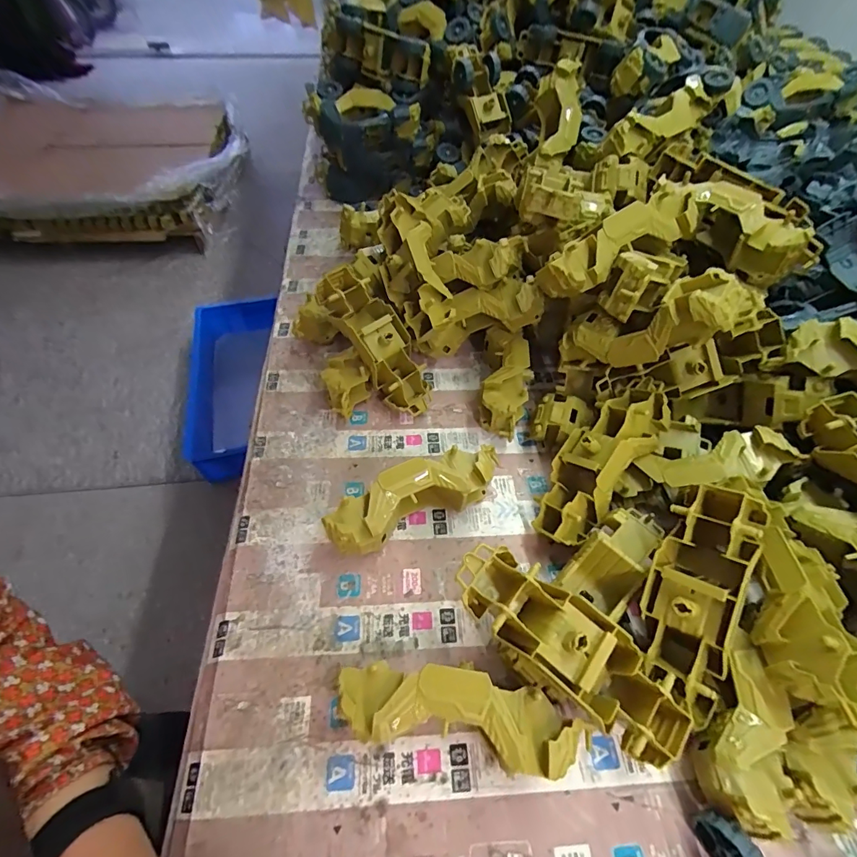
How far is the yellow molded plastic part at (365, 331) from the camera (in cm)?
49.6
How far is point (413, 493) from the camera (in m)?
0.39
